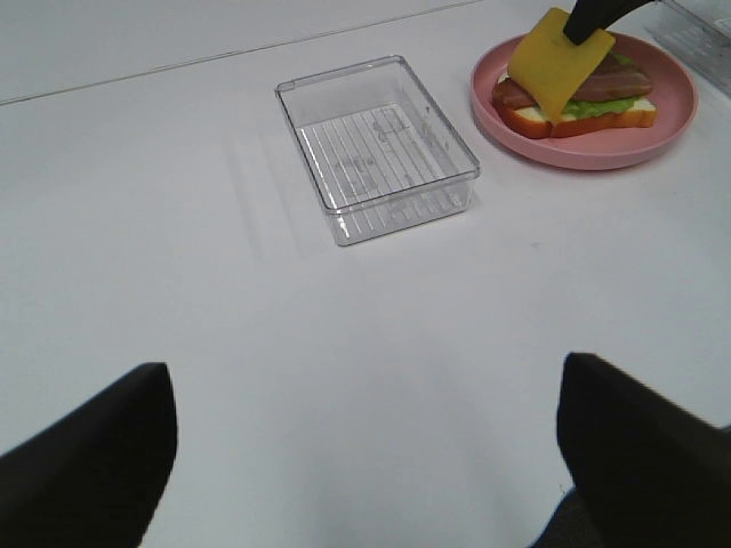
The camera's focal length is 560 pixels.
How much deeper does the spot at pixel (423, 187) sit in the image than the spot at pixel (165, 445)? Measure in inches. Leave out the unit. 13.3
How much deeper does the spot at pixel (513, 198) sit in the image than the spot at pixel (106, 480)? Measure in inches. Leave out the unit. 16.0
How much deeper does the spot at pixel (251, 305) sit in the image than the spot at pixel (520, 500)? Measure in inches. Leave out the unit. 4.1
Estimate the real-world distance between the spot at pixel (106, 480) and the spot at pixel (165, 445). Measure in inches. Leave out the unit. 0.9
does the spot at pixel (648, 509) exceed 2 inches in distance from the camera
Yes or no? yes
